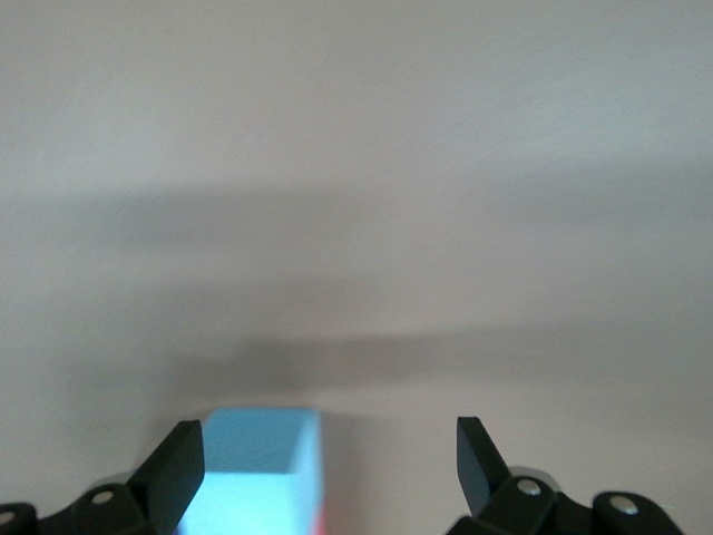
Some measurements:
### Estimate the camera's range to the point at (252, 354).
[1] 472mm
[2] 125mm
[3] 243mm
[3] 243mm

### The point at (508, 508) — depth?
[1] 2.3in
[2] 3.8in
[2] 3.8in

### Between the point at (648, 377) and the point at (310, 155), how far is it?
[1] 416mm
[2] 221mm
[2] 221mm

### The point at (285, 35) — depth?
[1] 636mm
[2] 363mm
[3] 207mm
[3] 207mm

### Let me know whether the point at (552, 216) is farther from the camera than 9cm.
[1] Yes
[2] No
[1] Yes

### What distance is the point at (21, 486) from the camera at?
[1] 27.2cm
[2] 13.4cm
[1] 27.2cm

